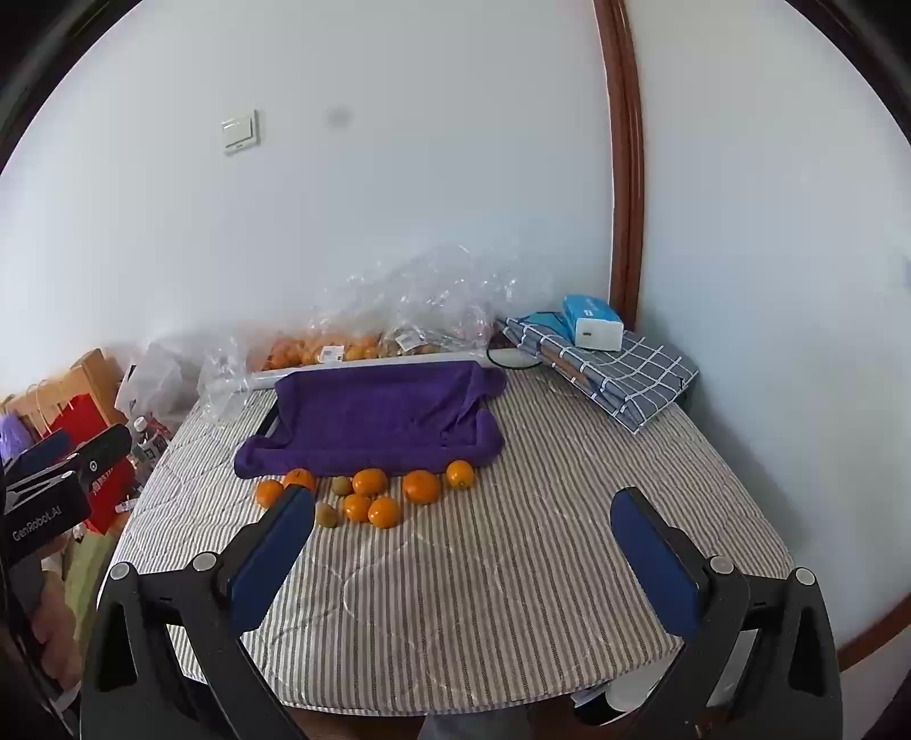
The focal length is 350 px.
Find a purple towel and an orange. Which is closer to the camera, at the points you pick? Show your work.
Purple towel: pixel (399, 420), depth ≈ 50.9 cm
Orange: pixel (422, 486), depth ≈ 37.9 cm
Compare the depths: 37.9 < 50.9
Closer: orange
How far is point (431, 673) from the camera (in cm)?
22.5
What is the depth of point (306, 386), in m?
0.576
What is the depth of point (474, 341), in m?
0.603
